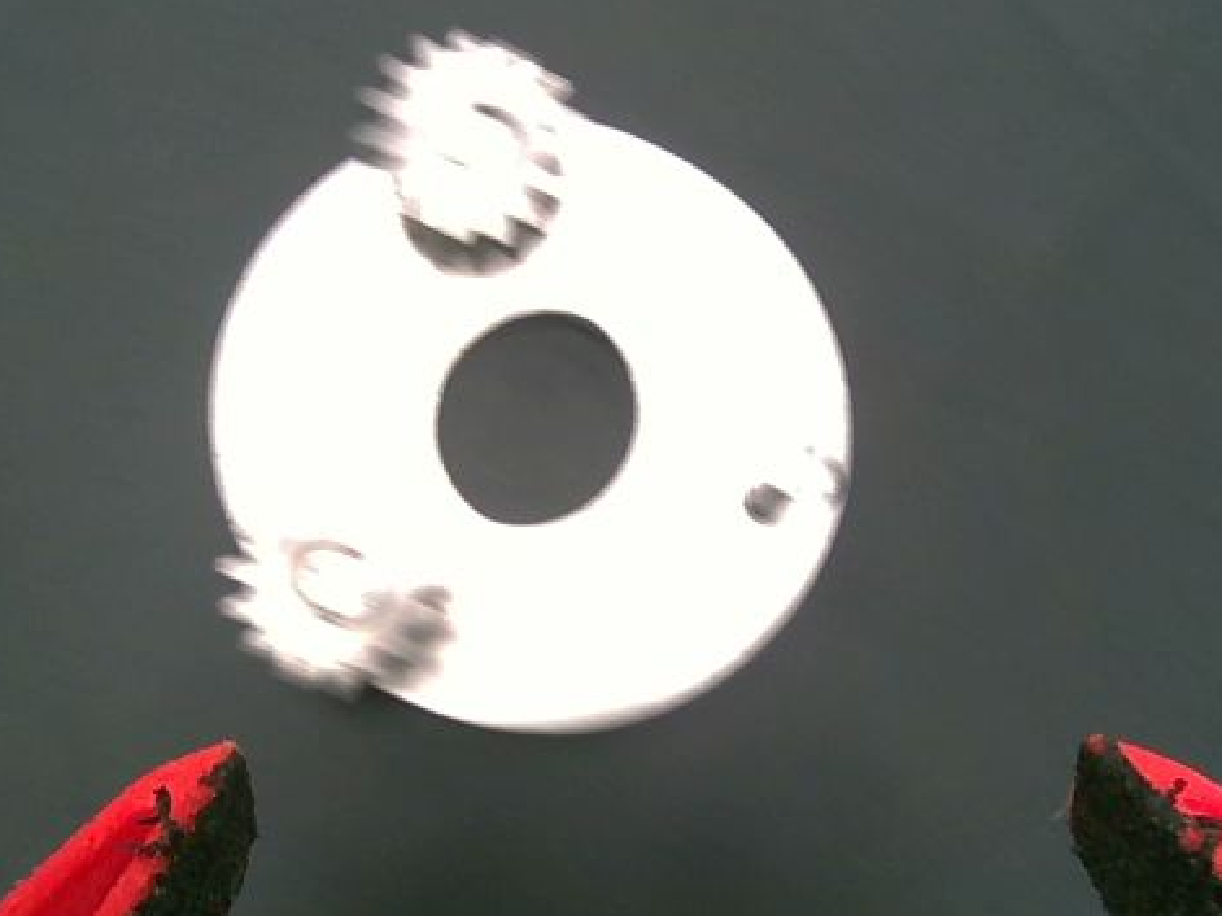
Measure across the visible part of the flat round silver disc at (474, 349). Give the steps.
True size ~ 14.3 cm
Edges: (317, 184), (757, 647)
Size in pixels = sqrt((757 - 317)**2 + (647 - 184)**2) = 639 px
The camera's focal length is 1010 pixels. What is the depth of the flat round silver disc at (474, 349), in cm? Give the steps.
Distance from the camera = focal length * true size / size in pixels = 1010 * 14.3 / 639 = 22.6 cm
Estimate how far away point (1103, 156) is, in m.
0.237
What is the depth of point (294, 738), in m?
0.221
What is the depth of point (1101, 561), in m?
0.233
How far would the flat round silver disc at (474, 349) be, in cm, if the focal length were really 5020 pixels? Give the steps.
Distance from the camera = focal length * true size / size in pixels = 5020 * 14.3 / 639 = 112.3 cm
